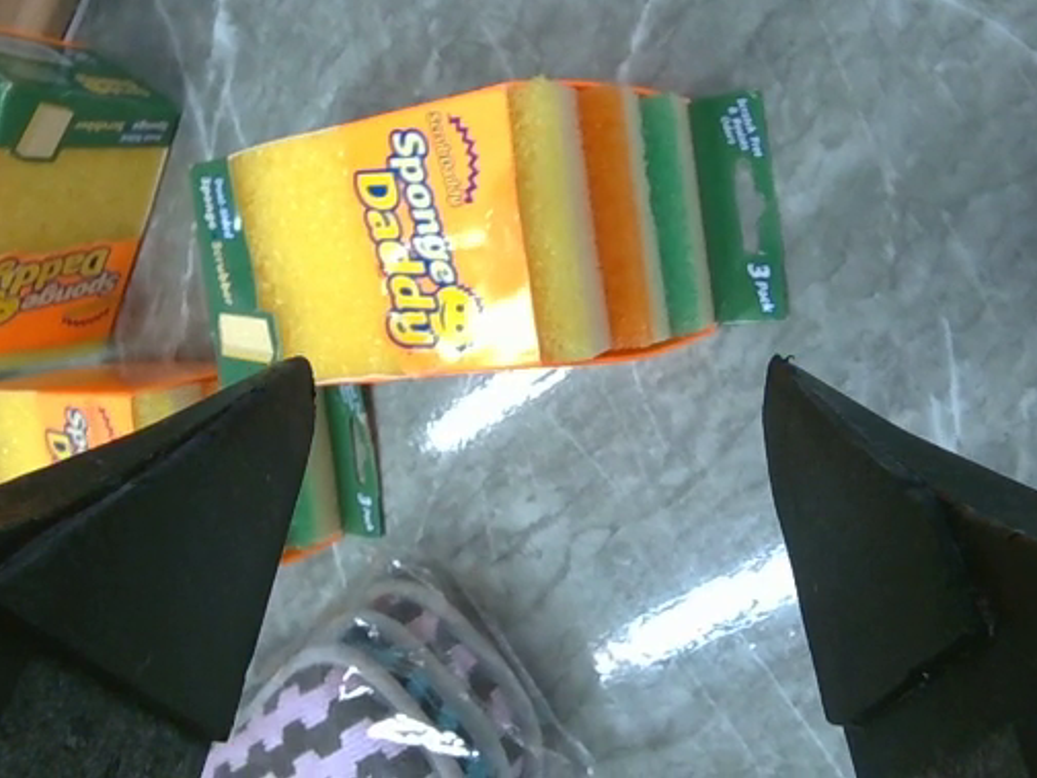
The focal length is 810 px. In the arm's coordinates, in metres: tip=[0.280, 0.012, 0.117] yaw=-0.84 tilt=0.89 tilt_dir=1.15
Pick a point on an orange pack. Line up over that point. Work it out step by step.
Orange pack: at (27, 144)
Going straight down, the gripper lands at: (687, 325)
Error right in the image: about -0.236 m
Error up in the image: about 0.059 m
Image right, in the arm's axes = (cos(yaw), sin(yaw)) = (cos(-0.84), sin(-0.84)) = (0.667, -0.745)
Image up, in the arm's axes = (-sin(yaw), cos(yaw)) = (0.745, 0.667)
Move = error right * image right + error up * image up = -0.236 * (0.667, -0.745) + 0.059 * (0.745, 0.667) = (-0.113, 0.215) m
Goal = tip + move = (0.280, 0.012) + (-0.113, 0.215) = (0.167, 0.227) m
Distance to move = sqrt((-0.113)^2 + 0.215^2) = 0.243 m
Lined up to begin with (within 0.02 m)? 0.243 >= 0.02, so no
